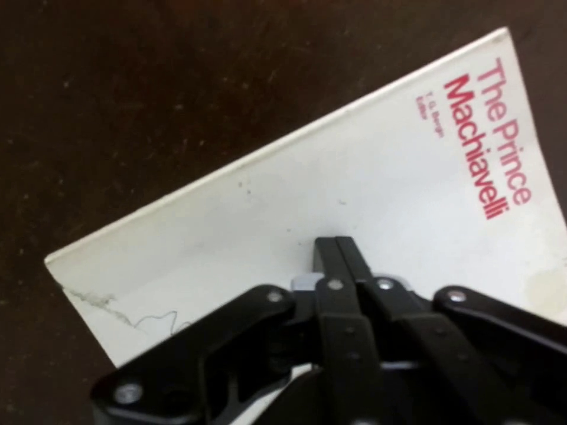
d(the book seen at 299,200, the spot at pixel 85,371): 117 mm
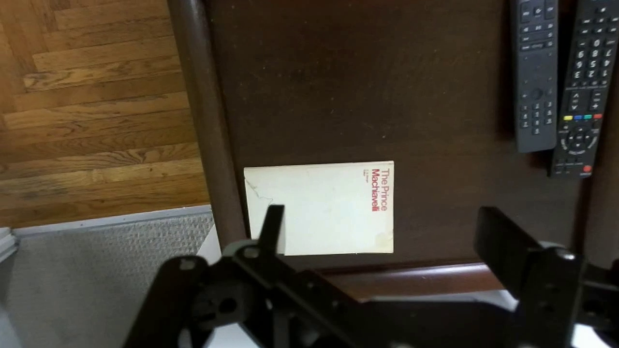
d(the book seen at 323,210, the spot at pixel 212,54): 233 mm
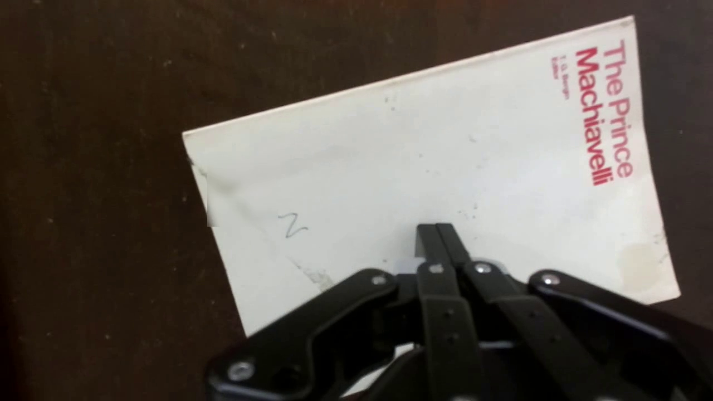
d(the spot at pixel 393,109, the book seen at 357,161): 26 mm
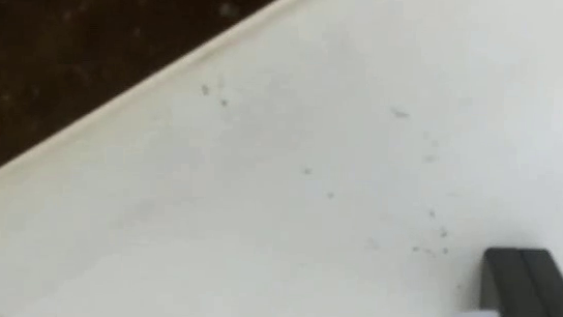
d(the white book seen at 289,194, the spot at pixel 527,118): 55 mm
